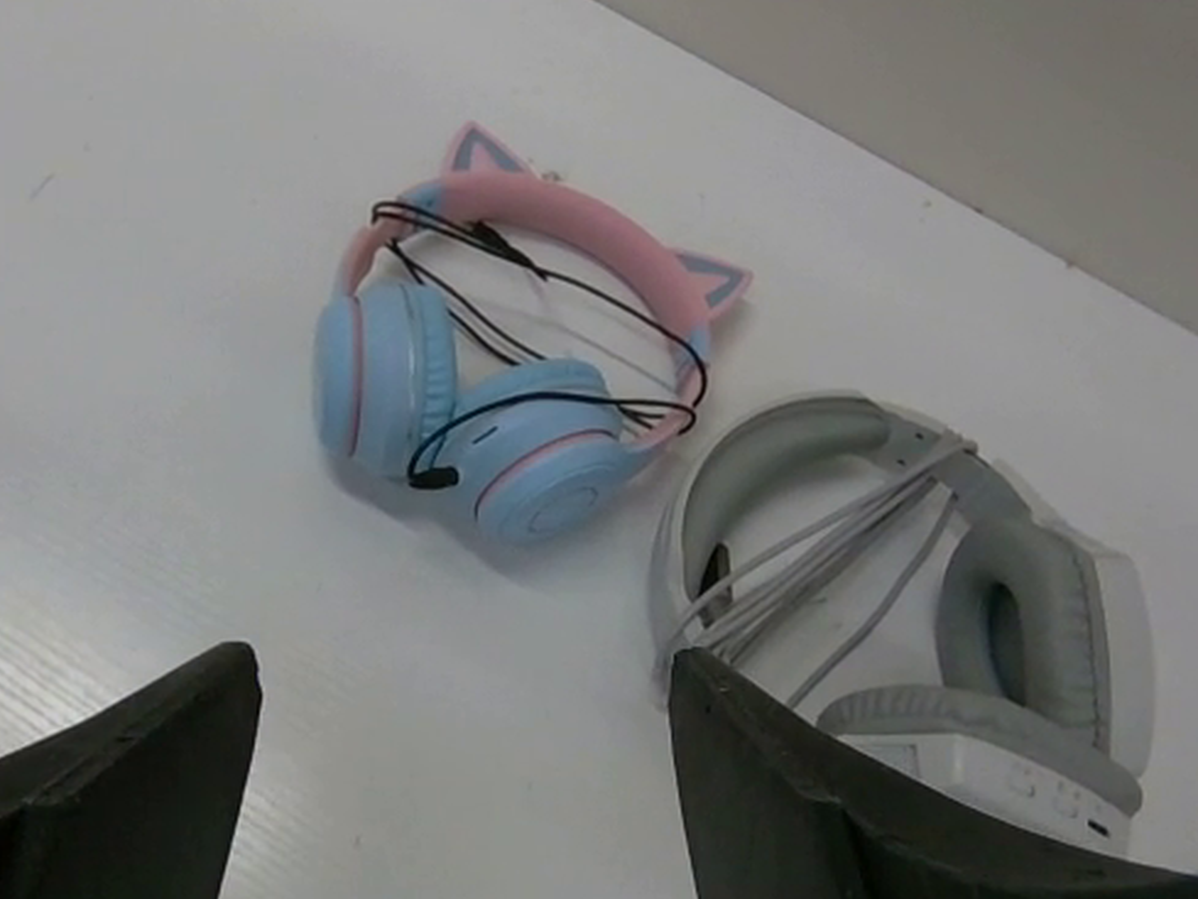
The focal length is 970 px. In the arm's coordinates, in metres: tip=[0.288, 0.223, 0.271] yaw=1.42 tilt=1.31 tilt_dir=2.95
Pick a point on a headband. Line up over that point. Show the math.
Headband: pixel (488, 184)
Spot straight below the gripper: (394, 862)
Offset right in the picture ≈ 0.030 m
Offset up in the picture ≈ 0.324 m
Picture right, in the arm's axes = (cos(yaw), sin(yaw)) = (cos(1.42), sin(1.42)) = (0.150, 0.989)
Picture up, in the arm's axes = (-sin(yaw), cos(yaw)) = (-0.989, 0.150)
Move = offset right × picture right + offset up × picture up = 0.030 × (0.150, 0.989) + 0.324 × (-0.989, 0.150) = (-0.316, 0.078) m
Goal = tip + move = (0.288, 0.223) + (-0.316, 0.078) = (-0.028, 0.301) m
Distance to move = √((-0.316)² + 0.078²) = 0.325 m
Lined up already (within 0.02 m)? 0.325 ≥ 0.02, so no
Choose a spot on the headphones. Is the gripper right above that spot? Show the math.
Headphones: pixel (527, 447)
Spot straight below the gripper: (394, 862)
Offset right in the picture ≈ 0.041 m
Offset up in the picture ≈ 0.148 m
Picture right, in the arm's axes = (cos(yaw), sin(yaw)) = (cos(1.42), sin(1.42)) = (0.150, 0.989)
Picture up, in the arm's axes = (-sin(yaw), cos(yaw)) = (-0.989, 0.150)
Move = offset right × picture right + offset up × picture up = 0.041 × (0.150, 0.989) + 0.148 × (-0.989, 0.150) = (-0.140, 0.063) m
Goal = tip + move = (0.288, 0.223) + (-0.140, 0.063) = (0.148, 0.286) m
Distance to move = √((-0.140)² + 0.063²) = 0.154 m
Lined up (within 0.02 m)? 0.154 ≥ 0.02, so no
